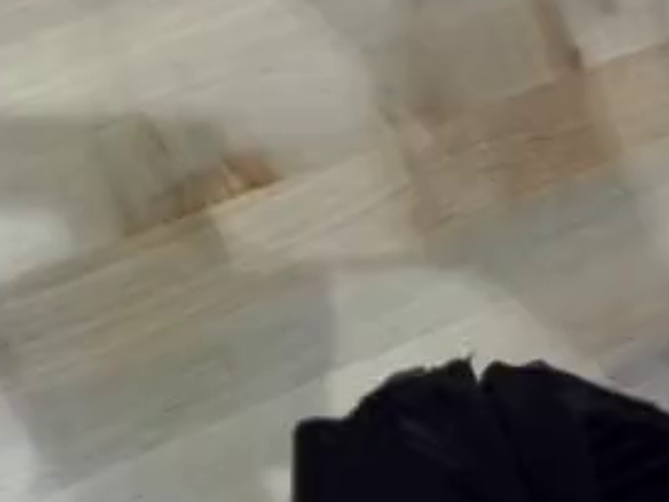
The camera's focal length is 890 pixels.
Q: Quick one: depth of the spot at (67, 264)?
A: 37.5 centimetres
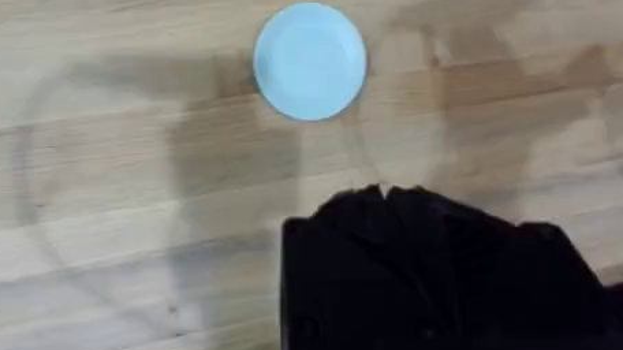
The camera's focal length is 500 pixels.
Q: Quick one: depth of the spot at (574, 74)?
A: 58.9 centimetres
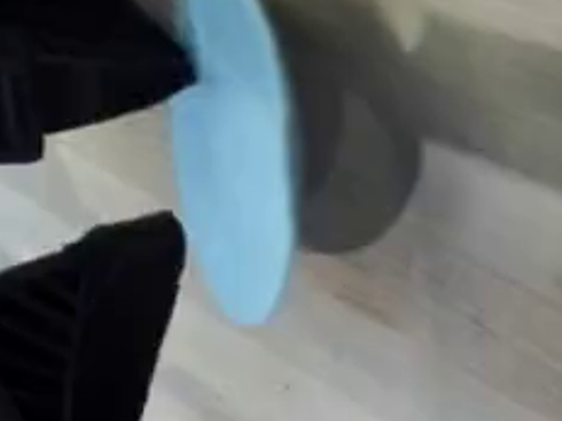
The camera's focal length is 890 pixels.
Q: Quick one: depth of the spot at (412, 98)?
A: 26.1 centimetres
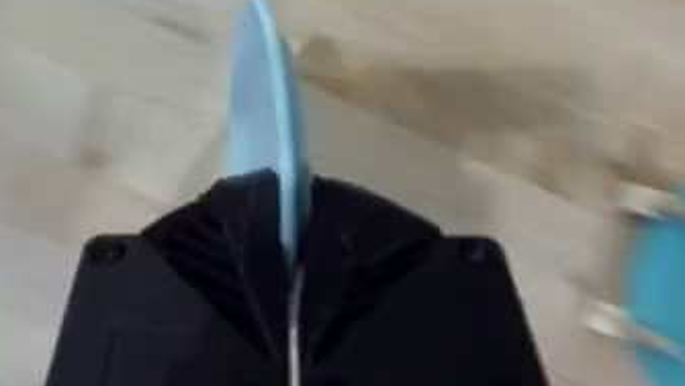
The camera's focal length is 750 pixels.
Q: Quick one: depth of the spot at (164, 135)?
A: 40.7 centimetres
